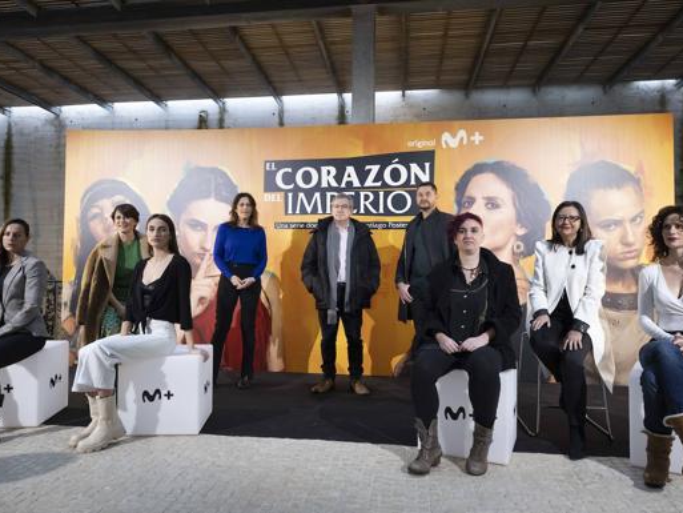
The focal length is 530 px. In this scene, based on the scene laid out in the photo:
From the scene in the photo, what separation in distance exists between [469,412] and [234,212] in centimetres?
268

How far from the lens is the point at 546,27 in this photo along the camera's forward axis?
6.77 m

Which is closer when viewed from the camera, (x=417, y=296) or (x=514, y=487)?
(x=514, y=487)

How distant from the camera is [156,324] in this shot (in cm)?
313

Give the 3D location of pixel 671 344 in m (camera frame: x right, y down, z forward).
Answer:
(1.64, 0.44, 2.64)

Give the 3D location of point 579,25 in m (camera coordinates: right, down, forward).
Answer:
(2.97, -2.87, 6.61)

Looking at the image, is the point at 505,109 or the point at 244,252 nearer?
the point at 244,252

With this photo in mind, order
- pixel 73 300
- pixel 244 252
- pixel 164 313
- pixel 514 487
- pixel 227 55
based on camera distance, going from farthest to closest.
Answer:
pixel 227 55 > pixel 73 300 > pixel 244 252 > pixel 164 313 > pixel 514 487

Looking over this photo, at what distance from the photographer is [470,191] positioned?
5.04 m

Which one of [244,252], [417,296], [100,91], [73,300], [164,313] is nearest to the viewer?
[164,313]

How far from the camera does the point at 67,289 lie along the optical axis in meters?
5.52

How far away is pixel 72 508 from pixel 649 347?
9.18 feet

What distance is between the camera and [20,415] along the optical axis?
332cm

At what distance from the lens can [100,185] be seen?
557cm

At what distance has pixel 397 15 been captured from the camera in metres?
6.34

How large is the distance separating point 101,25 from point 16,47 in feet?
6.51

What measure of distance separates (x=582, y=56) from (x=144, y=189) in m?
6.36

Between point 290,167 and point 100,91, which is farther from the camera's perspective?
point 100,91

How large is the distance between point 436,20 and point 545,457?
216 inches

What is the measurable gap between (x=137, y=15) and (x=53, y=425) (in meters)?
4.83

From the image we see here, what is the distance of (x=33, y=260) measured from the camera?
3340mm

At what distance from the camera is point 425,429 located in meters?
2.65

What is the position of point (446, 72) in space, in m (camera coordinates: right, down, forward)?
(1.65, -2.88, 8.28)
